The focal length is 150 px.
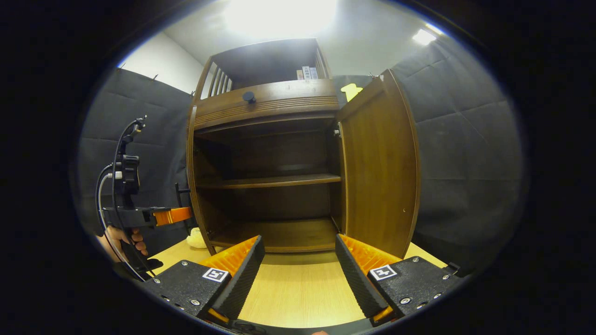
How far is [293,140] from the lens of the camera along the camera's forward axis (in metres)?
0.773

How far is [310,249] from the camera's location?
465 millimetres

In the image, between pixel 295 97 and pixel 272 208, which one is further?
pixel 272 208

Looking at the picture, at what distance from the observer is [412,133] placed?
150mm

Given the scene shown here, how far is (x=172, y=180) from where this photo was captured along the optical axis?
3.078ft

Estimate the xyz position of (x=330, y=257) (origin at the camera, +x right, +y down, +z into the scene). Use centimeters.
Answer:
(12.5, 38.8, 49.5)

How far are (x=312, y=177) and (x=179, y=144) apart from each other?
1225mm

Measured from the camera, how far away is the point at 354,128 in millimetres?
337

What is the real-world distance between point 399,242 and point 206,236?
2.008 ft

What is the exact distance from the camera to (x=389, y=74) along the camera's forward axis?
0.501ft

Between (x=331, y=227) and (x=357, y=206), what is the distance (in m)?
0.345

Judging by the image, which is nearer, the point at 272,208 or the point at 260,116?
the point at 260,116

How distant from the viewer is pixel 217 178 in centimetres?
63.9

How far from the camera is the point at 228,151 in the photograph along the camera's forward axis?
76.9cm

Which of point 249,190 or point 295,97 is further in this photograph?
point 249,190

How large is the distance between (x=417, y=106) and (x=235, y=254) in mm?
1080

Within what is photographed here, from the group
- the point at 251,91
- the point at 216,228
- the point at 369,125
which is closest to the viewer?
the point at 369,125

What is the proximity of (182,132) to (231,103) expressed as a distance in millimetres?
1013

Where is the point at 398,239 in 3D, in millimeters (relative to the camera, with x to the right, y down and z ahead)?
(165, 128, 183)

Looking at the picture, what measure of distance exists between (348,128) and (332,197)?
457 millimetres

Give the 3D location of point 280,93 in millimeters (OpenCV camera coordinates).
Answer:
(-62, -287, 428)

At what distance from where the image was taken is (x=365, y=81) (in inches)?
43.32

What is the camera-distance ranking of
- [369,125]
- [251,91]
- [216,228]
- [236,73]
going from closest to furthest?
[369,125], [251,91], [216,228], [236,73]
